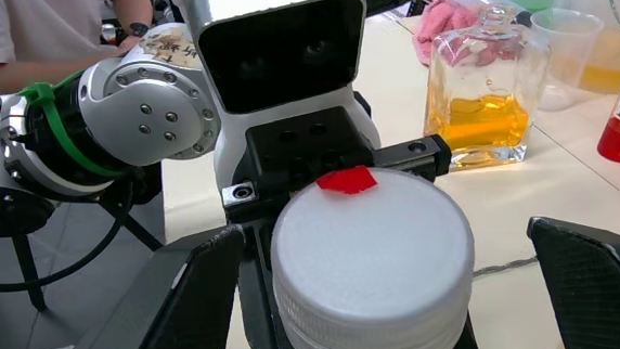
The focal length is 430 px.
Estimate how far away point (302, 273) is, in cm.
8.4
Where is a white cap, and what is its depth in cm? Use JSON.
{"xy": [374, 265], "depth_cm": 8.4}
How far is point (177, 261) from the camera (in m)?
0.073
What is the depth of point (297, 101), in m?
0.129
